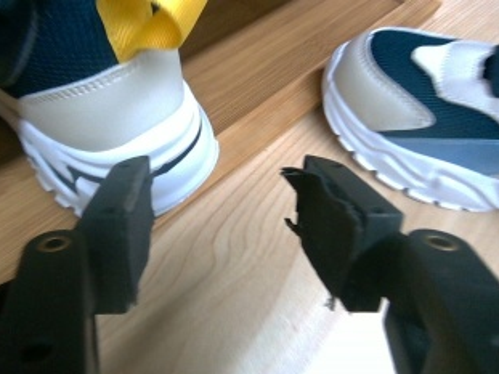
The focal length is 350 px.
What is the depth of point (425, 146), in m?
0.17
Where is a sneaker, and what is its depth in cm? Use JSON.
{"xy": [434, 98], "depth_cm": 16.2}
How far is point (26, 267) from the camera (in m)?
0.07
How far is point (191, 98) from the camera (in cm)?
15.0
